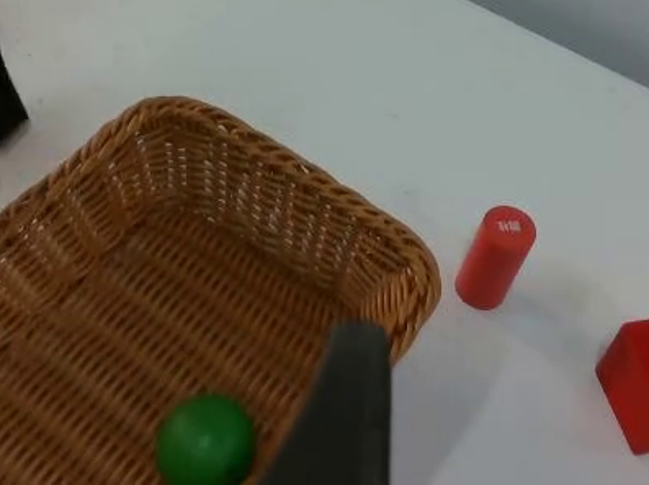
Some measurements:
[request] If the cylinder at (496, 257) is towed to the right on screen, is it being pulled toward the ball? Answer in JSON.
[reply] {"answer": "no"}
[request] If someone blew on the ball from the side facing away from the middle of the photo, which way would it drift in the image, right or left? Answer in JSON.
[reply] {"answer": "right"}
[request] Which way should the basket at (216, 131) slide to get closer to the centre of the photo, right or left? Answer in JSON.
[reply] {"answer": "right"}
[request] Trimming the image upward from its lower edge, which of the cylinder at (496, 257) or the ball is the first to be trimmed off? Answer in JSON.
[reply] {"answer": "the ball"}
